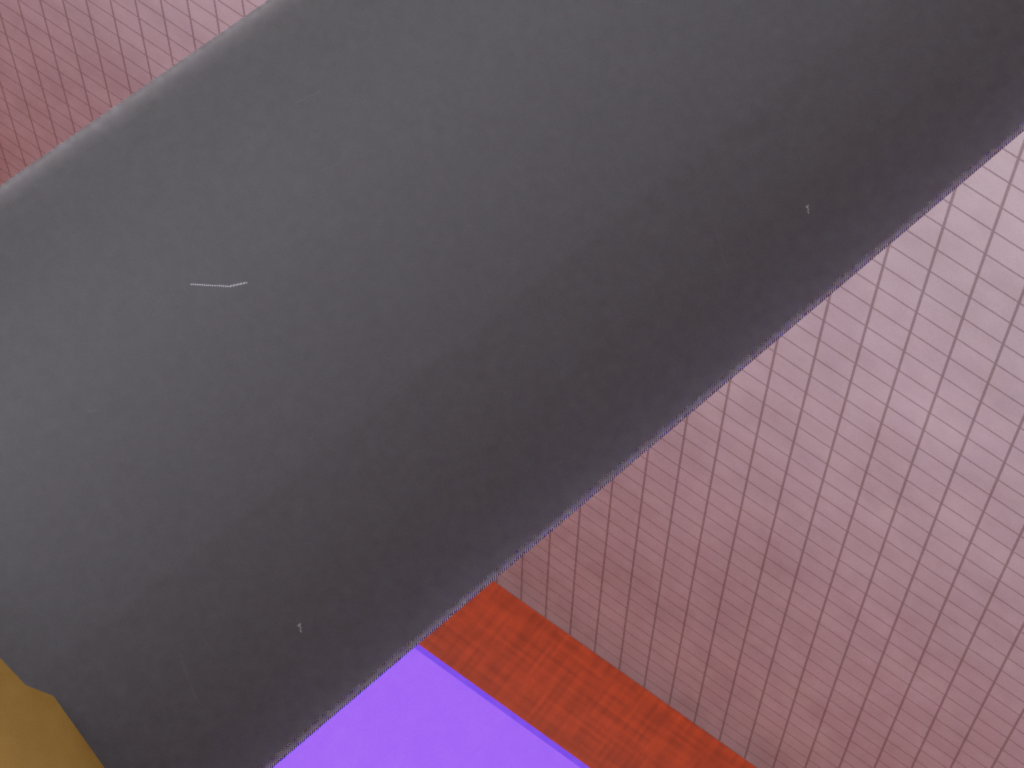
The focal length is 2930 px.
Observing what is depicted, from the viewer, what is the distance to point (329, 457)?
35.6 cm

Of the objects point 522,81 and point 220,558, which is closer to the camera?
point 220,558

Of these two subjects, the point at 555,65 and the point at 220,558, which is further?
the point at 555,65

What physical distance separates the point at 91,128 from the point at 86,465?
64mm

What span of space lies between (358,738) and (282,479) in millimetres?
436

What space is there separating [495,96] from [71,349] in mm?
66

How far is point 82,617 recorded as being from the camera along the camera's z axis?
339 millimetres

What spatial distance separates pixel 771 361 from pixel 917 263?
16.5 centimetres

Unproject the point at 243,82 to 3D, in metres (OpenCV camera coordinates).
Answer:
(-0.035, -0.039, 0.379)

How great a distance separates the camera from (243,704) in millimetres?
357

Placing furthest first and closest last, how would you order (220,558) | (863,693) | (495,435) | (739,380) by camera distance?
(863,693) → (739,380) → (495,435) → (220,558)

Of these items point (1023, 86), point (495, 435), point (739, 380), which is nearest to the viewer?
point (495, 435)

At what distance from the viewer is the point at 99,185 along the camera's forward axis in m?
0.368

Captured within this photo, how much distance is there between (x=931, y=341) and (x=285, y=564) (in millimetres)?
821

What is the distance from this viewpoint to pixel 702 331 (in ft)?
1.295

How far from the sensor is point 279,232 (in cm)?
36.1

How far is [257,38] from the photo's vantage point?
38.6 centimetres

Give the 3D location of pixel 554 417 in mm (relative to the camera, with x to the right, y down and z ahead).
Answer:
(5, 4, 378)

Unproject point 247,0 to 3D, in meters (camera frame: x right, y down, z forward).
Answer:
(-0.119, -0.173, 1.323)

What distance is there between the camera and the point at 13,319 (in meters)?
0.351

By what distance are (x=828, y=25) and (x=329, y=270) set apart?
83 mm

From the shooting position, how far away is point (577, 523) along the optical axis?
159.4 centimetres
